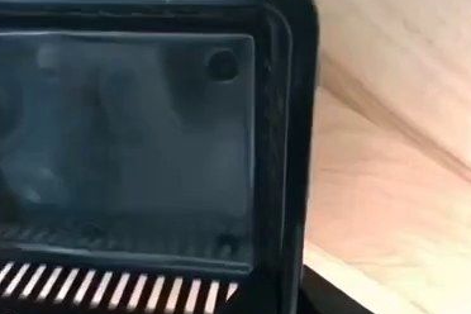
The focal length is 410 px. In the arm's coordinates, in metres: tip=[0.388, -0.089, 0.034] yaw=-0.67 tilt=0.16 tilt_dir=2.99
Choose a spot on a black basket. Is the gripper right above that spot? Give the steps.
Black basket: pixel (75, 118)
Going straight down, the gripper lands at: (291, 220)
Gap right in the picture ≈ -0.075 m
Gap up in the picture ≈ 0.036 m
Picture right, in the arm's axes = (cos(yaw), sin(yaw)) = (cos(-0.67), sin(-0.67)) = (0.784, -0.621)
Picture up, in the arm's axes = (-sin(yaw), cos(yaw)) = (0.621, 0.784)
Move = gap right * picture right + gap up * picture up = -0.075 * (0.784, -0.621) + 0.036 * (0.621, 0.784) = (-0.036, 0.075) m
New position = tip + move = (0.388, -0.089) + (-0.036, 0.075) = (0.352, -0.014) m
Length of the move = sqrt((-0.036)^2 + 0.075^2) = 0.083 m
Lined up (within 0.02 m)? 0.083 >= 0.02, so no
